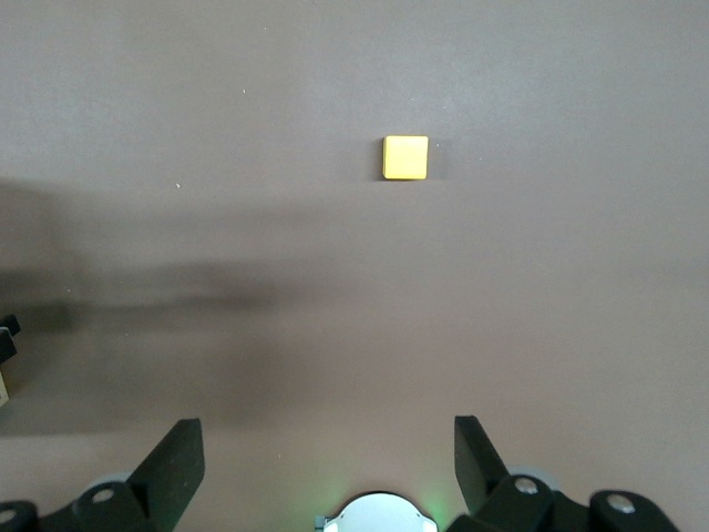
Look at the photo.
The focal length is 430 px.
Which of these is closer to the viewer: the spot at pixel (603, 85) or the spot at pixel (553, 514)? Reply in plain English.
Between the spot at pixel (553, 514) and the spot at pixel (603, 85), the nearer to the camera turns out to be the spot at pixel (553, 514).

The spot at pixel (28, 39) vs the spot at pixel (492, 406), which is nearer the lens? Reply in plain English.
When the spot at pixel (28, 39) and the spot at pixel (492, 406) are compared by distance to the camera, the closer is the spot at pixel (28, 39).

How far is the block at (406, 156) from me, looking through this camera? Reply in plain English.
In this image, the depth of the block at (406, 156) is roughly 51.6 cm.

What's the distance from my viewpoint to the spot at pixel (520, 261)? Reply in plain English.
The spot at pixel (520, 261) sits 59.0 cm from the camera.

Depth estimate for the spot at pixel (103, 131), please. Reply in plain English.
The range from the camera to the spot at pixel (103, 131) is 54.7 cm.

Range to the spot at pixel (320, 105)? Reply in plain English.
In camera coordinates, the spot at pixel (320, 105) has a depth of 53.7 cm.

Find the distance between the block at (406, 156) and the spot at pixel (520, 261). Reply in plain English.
Measured point to point, the block at (406, 156) and the spot at pixel (520, 261) are 22.0 cm apart.

